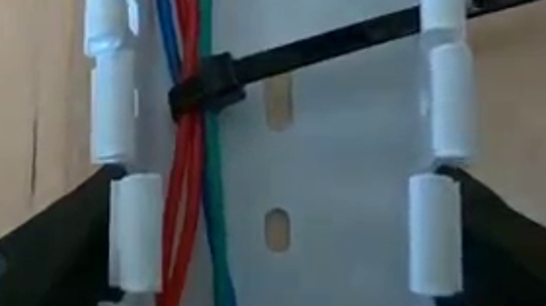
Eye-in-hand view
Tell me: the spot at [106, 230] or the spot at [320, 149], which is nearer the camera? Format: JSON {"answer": "spot at [106, 230]"}
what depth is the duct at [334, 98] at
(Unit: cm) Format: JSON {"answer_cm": 11.6}
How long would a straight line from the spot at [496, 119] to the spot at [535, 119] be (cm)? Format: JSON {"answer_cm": 0.6}
